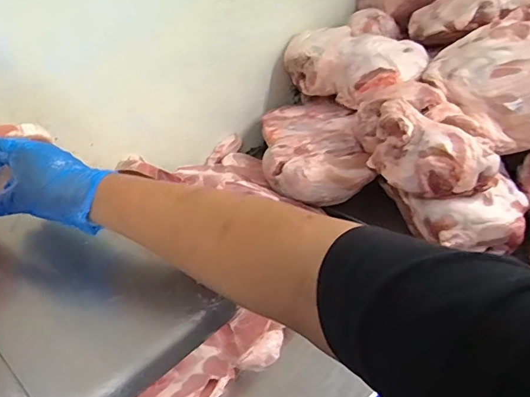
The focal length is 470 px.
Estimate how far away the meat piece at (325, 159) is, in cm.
111.0
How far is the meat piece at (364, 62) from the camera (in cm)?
115.6
